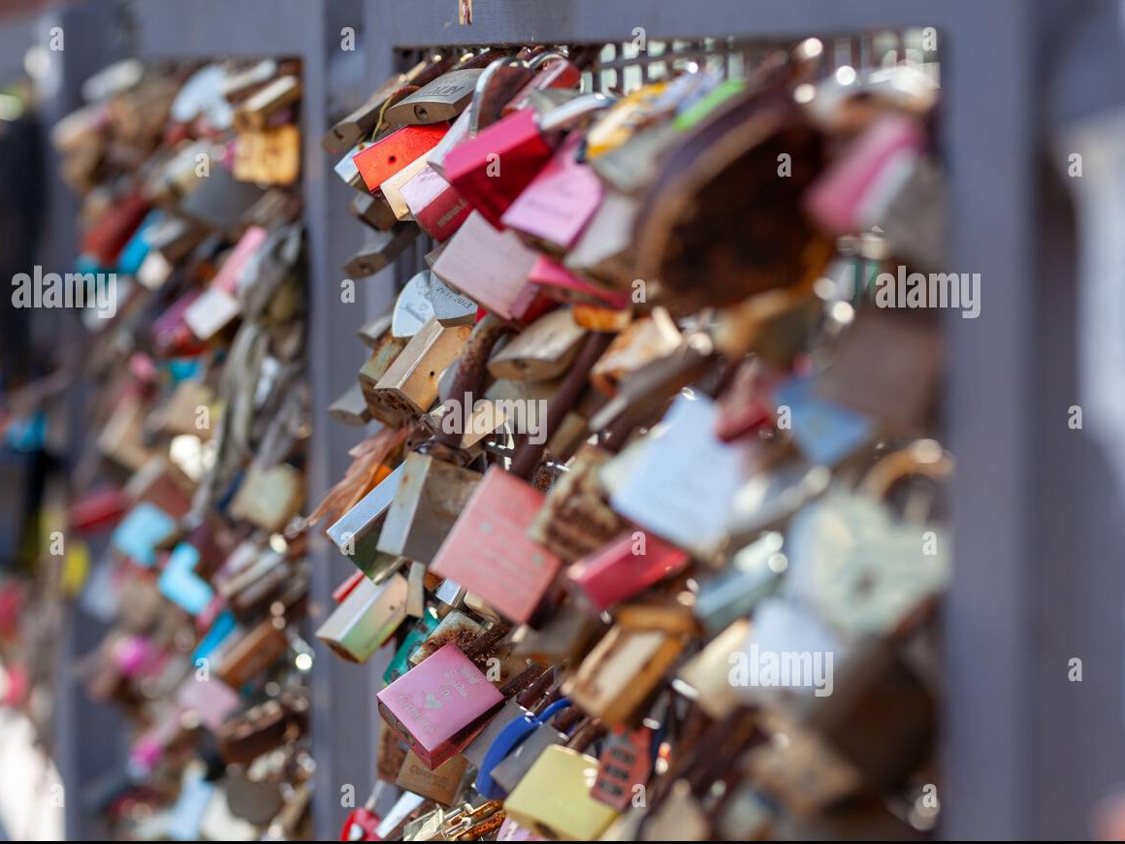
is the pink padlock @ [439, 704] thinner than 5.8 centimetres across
Yes

